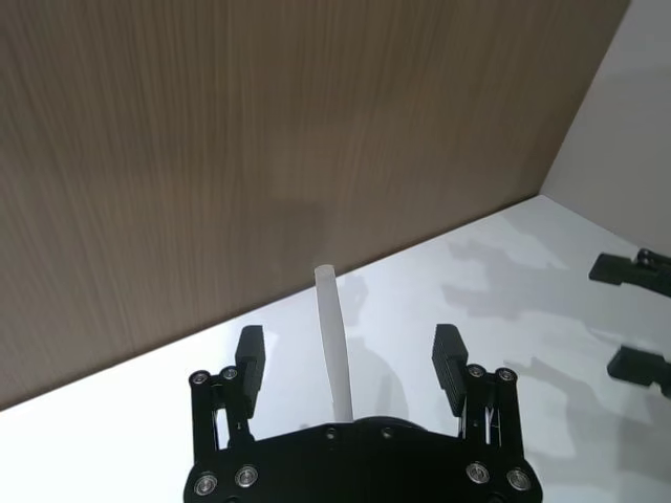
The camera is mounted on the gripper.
far object the spot at pixel (240, 428) vs the straw @ (333, 356): the straw @ (333, 356)
farther from camera (the spot at pixel (641, 304) vs the spot at pixel (175, 385)): the spot at pixel (641, 304)
the spot at pixel (169, 224) depth (from camera): 309mm
camera distance the spot at pixel (381, 339) minus the spot at pixel (59, 170): 177mm
the spot at pixel (560, 161) distance to camera: 665mm
